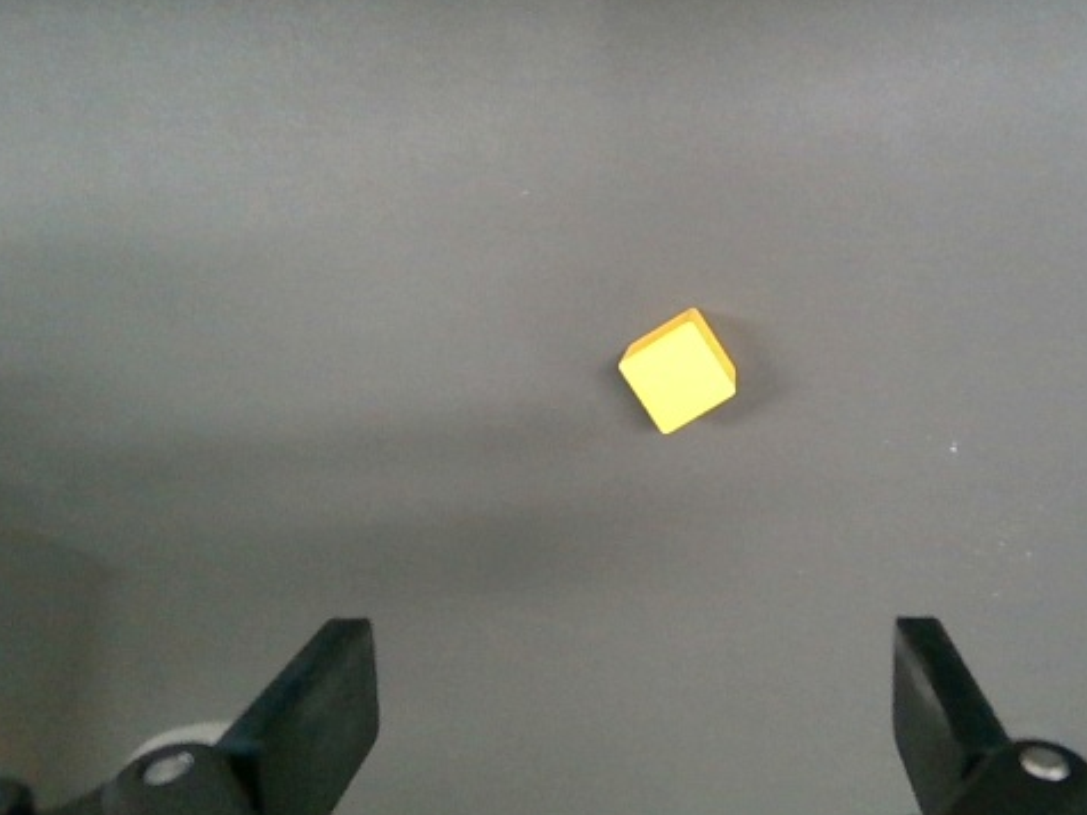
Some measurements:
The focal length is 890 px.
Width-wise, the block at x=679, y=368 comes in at 5.7 cm.
